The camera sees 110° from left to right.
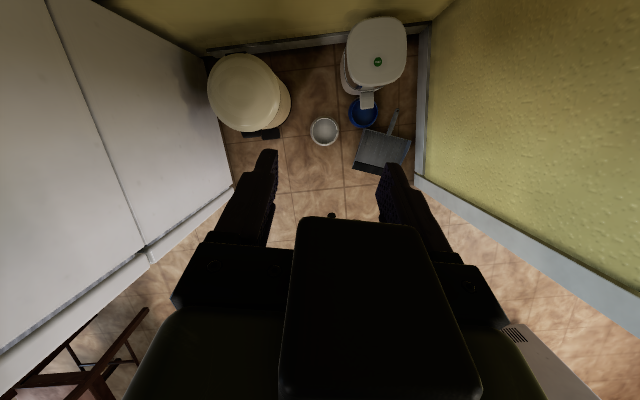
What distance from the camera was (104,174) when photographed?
0.511 metres

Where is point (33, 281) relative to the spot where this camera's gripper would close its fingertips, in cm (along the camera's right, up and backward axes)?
(-48.1, -15.3, -21.6)

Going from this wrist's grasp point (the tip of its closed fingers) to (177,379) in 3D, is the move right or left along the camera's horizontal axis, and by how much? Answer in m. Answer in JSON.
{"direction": "left", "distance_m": 0.036}

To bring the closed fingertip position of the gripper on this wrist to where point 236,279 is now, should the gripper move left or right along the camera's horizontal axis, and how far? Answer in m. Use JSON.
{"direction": "left", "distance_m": 0.031}

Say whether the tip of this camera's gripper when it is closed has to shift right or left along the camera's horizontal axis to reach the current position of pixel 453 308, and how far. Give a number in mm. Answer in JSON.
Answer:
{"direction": "right", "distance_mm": 32}

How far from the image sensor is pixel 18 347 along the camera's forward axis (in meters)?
0.351

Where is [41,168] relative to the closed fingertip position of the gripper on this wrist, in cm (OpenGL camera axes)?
(-49.9, 3.7, -24.2)

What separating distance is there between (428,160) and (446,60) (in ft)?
1.345

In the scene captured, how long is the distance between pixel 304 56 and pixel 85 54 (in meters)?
0.790

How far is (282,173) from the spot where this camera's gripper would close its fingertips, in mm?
1103

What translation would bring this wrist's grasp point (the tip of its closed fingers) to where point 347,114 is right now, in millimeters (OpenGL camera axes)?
(131, 411, -976)

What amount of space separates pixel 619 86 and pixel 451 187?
55.1 centimetres

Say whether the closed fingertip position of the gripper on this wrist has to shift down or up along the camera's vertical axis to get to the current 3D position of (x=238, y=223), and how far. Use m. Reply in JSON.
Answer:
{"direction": "down", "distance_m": 0.028}

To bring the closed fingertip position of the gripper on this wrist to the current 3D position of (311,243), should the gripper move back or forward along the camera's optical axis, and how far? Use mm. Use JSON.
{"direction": "back", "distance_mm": 107}

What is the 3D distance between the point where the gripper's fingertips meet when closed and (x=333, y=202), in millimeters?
1133

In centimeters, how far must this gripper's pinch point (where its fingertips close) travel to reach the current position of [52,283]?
56.1

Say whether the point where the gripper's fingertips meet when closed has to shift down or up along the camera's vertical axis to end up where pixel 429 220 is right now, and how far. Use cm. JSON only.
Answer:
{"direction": "down", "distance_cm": 2.8}

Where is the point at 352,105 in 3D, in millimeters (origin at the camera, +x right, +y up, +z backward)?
(156, 454, -1084)

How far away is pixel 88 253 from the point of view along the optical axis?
46.2 cm

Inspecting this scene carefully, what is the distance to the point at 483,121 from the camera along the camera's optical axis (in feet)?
2.267
